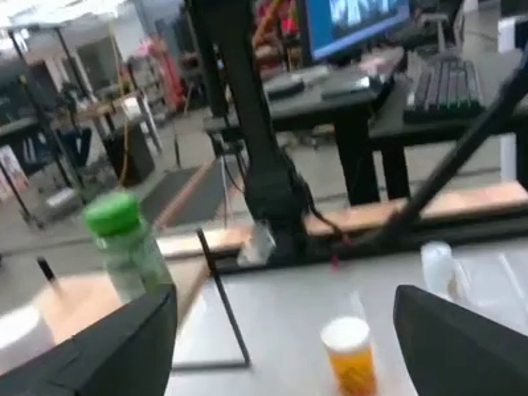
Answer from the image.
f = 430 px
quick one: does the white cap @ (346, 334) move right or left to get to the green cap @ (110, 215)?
left
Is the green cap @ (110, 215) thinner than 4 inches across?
Yes
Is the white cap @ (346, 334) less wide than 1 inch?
No
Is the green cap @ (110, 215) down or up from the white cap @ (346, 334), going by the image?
up
